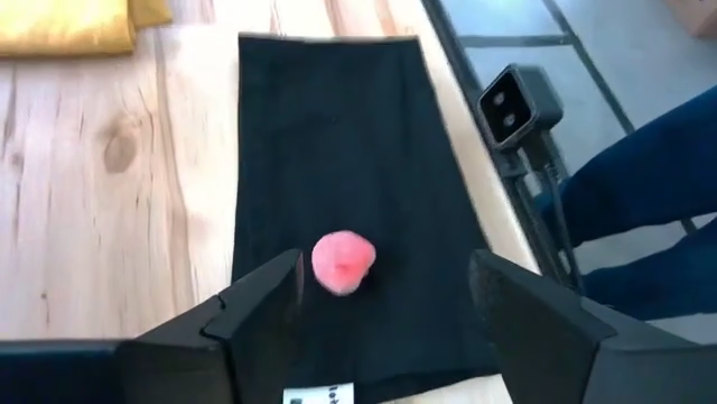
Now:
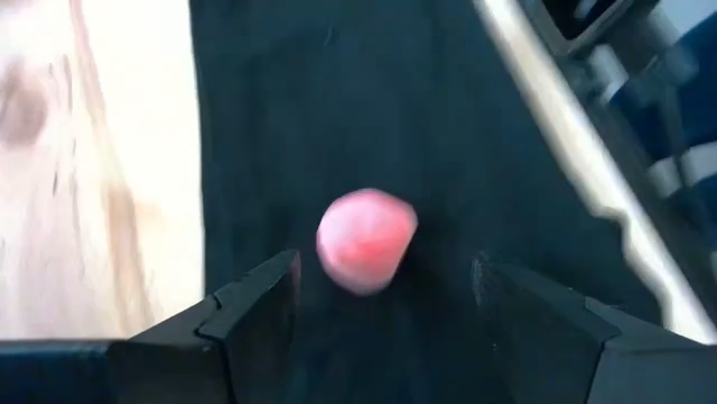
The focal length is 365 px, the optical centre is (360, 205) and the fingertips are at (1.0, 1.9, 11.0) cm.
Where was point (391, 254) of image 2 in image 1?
[358, 273]
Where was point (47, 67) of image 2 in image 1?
[138, 122]
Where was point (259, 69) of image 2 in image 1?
[282, 138]
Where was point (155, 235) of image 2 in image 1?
[200, 241]
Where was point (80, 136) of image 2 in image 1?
[156, 171]
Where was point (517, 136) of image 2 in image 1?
[451, 204]
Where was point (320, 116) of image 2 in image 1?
[320, 174]
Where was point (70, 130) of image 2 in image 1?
[150, 166]
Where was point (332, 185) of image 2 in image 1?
[322, 221]
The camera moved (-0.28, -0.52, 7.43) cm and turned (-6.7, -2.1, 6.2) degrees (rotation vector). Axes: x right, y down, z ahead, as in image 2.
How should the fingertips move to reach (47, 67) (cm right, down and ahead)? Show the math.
Match in image 1: (138, 122)
Lens distortion: small
Corrected for the turn = (138, 122) rotated by (6.7, 2.1, -6.2) degrees = (140, 103)
Shift in x = 140 − 47 = 93 px
Pixels from centre = 140 − 360 = -220 px
Depth = (focal length × move right − pixels from centre × move ahead) ÷ shift = (365 × (-0.28) − (-220) × 7.43) ÷ 93 = (-102.2 − (-1634.6)) ÷ 93 = 1532.4 ÷ 93 = 16.5 cm
Right of the camera ≈ -14.4 cm
Down from the camera ≈ -6.3 cm
Offset = (right, down, depth) − fingertips = (-14.4, -6.3, 16.5) − (1.0, 1.9, 11.0) = (-15.4, -8.2, 5.5) cm
Is that point where the fingertips would close? no
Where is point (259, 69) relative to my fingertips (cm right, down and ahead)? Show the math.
Match in image 1: (282, 138)
Lens distortion: small
Corrected for the turn = (282, 138) rotated by (6.7, 2.1, -6.2) degrees = (285, 102)
Shift in y = 102 − 69 = 33 px
Pixels from centre = 102 − 205 = -103 px
Depth = (focal length × move down − pixels from centre × move ahead) ÷ shift = (365 × (-0.52) − (-103) × 7.43) ÷ 33 = (-189.8 − (-765.29)) ÷ 33 = 575.49 ÷ 33 = 17.4 cm
Right of the camera = (x − centre x) × depth ÷ focal length = (259 − 360) × 17.4 ÷ 365 = -4.8 cm
Down from the camera = (y − centre y) × depth ÷ focal length = (69 − 205) × 17.4 ÷ 365 = -6.5 cm
Offset = (right, down, depth) − fingertips = (-4.8, -6.5, 17.4) − (1.0, 1.9, 11.0) = (-5.8, -8.4, 6.4) cm
Is that point where the fingertips would close? no
